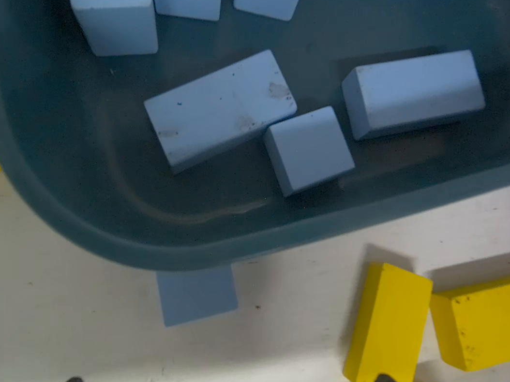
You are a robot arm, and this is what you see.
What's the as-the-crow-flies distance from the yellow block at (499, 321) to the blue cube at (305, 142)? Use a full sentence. Going straight from the yellow block at (499, 321) to the blue cube at (305, 142) covers 0.112 m.
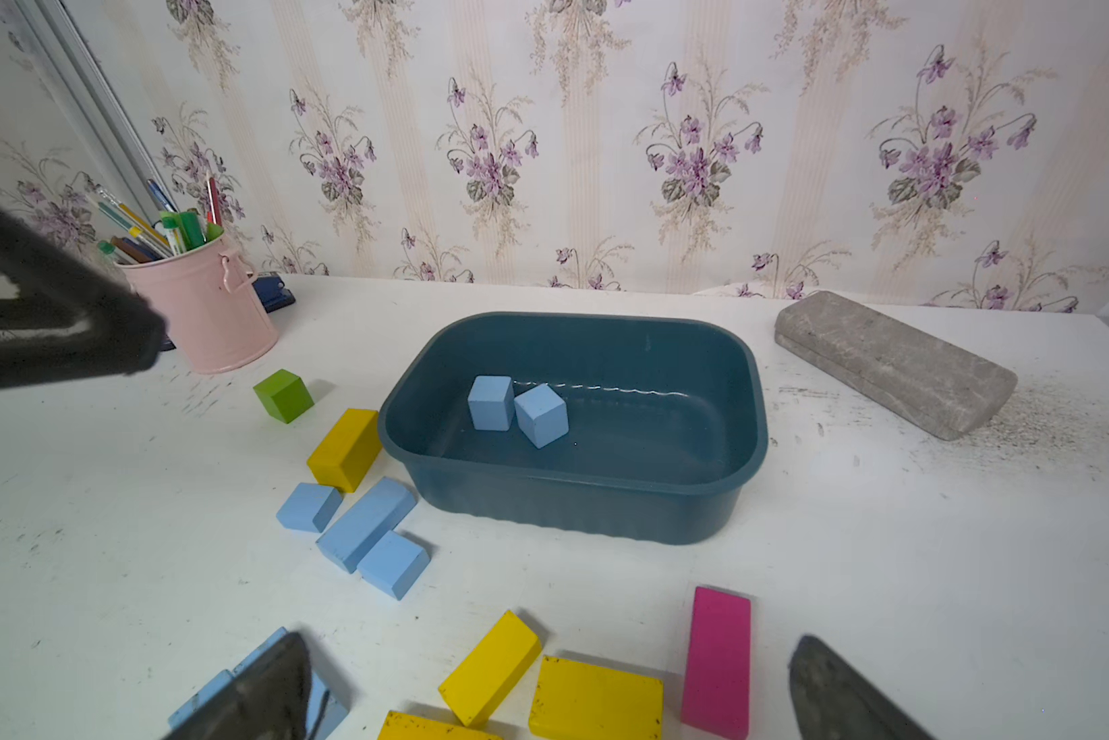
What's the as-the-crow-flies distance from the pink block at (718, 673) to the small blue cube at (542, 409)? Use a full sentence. Going straight from the pink block at (718, 673) to the small blue cube at (542, 409) covers 0.197 m.
